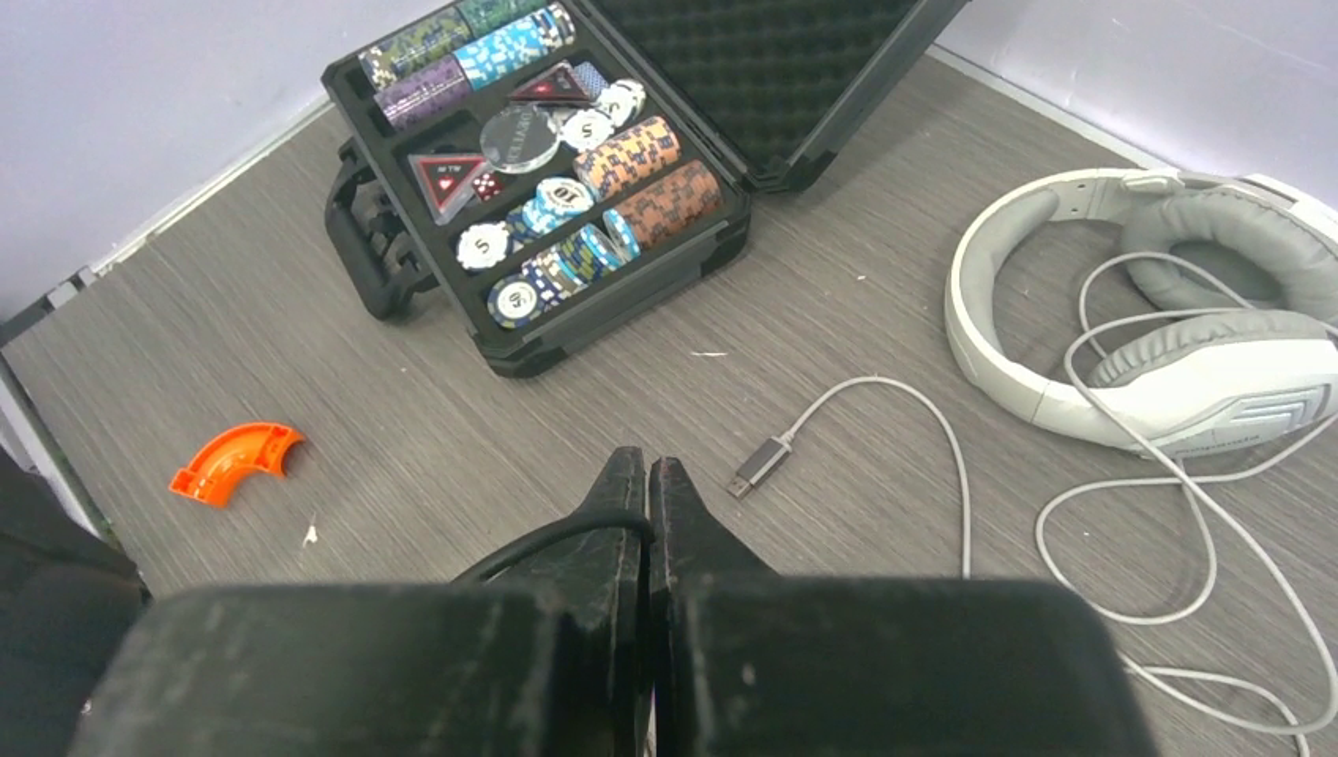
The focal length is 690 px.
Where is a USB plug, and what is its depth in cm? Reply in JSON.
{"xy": [773, 450], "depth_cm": 43.4}
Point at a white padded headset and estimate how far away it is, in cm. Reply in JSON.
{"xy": [1214, 385], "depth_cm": 34.4}
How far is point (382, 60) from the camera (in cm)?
53.7
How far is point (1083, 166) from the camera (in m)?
0.507
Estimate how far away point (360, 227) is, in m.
0.534
